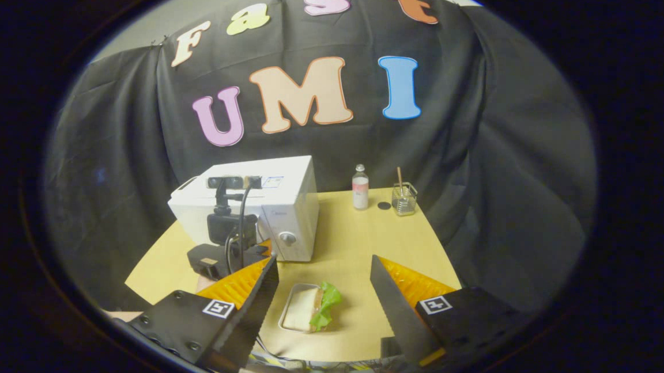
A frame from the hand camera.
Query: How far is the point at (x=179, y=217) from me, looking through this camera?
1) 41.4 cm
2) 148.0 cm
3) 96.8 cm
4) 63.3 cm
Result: 1)
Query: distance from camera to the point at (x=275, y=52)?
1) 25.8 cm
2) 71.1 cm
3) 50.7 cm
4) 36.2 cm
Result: 3)
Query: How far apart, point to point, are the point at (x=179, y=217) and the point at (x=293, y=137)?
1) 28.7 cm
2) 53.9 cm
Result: 2)
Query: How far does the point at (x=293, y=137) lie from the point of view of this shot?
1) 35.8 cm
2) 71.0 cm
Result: 2)
